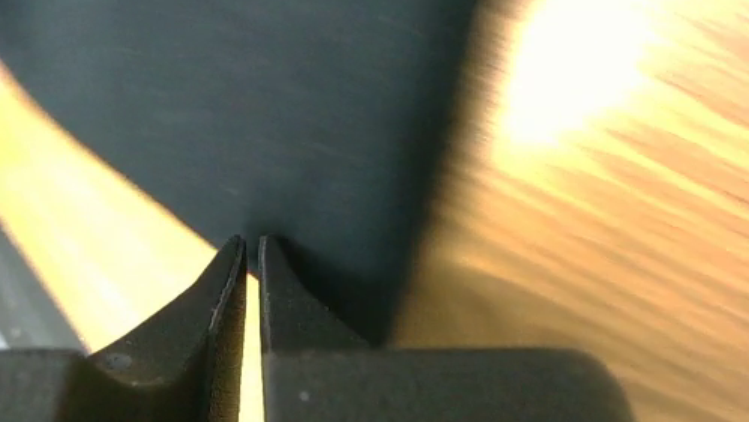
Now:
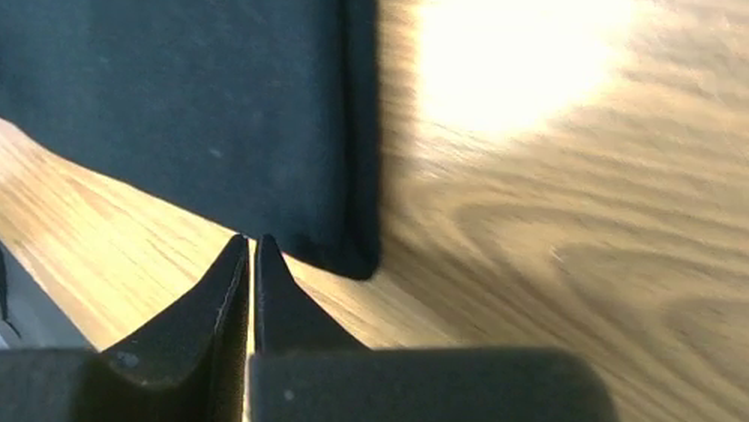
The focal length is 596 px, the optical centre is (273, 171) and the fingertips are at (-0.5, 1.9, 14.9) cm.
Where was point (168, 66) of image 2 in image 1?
[195, 81]
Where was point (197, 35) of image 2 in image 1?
[236, 61]
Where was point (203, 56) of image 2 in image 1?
[239, 86]
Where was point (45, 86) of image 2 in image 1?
[43, 36]
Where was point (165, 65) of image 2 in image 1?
[192, 78]
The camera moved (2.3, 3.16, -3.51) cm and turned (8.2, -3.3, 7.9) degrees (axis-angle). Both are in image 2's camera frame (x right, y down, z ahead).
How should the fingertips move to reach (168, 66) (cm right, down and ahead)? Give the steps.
Same point in image 1: (195, 81)
Lens distortion: small
Without the rotation = (195, 81) rotated by (-8.2, 3.3, -7.9) degrees = (225, 176)
Disparity in y = 176 - 66 = 110 px
Pixels from centre = 176 - 171 = 5 px
Depth = (focal length * move down - pixels from centre * move ahead) / disparity = (596 * 3.16 - 5 * (-3.51)) / 110 = (1883.36 - (-17.55)) / 110 = 1900.91 / 110 = 17.3 cm
Right of the camera = (x - centre x) * depth / focal length = (168 - 273) * 17.3 / 596 = -3.0 cm
Down from the camera = (y - centre y) * depth / focal length = (66 - 171) * 17.3 / 596 = -3.0 cm
From the fingertips = (right, down, depth) - fingertips = (-3.0, -3.0, 17.3) - (-0.5, 1.9, 14.9) = (-2.5, -4.9, 2.4) cm
Between the fingers? no
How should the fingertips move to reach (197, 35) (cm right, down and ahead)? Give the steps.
Same point in image 1: (236, 61)
Lens distortion: small
Without the rotation = (236, 61) rotated by (-8.2, 3.3, -7.9) degrees = (262, 151)
Disparity in y = 151 - 35 = 116 px
Pixels from centre = 151 - 171 = -20 px
Depth = (focal length * move down - pixels from centre * move ahead) / disparity = (596 * 3.16 - (-20) * (-3.51)) / 116 = (1883.36 - 70.2) / 116 = 1813.16 / 116 = 15.6 cm
Right of the camera = (x - centre x) * depth / focal length = (197 - 273) * 15.6 / 596 = -2.0 cm
Down from the camera = (y - centre y) * depth / focal length = (35 - 171) * 15.6 / 596 = -3.6 cm
From the fingertips = (right, down, depth) - fingertips = (-2.0, -3.6, 15.6) - (-0.5, 1.9, 14.9) = (-1.5, -5.5, 0.7) cm
Between the fingers? no
